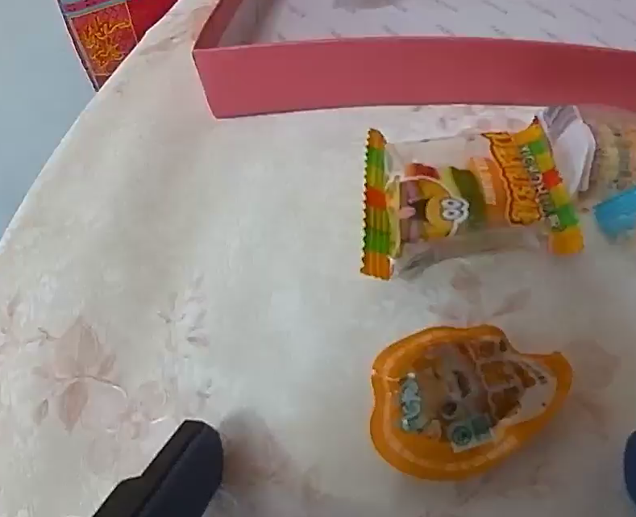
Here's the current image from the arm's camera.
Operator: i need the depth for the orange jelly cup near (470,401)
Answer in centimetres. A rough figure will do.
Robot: 10 cm
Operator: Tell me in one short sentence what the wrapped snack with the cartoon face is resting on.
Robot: The wrapped snack is resting on a pale cloth with a floral pattern.
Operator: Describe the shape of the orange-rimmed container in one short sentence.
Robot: It has a rounded, irregular outline with a bulge sticking out at one corner.
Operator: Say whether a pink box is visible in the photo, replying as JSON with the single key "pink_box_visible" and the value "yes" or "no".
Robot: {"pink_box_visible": "yes"}
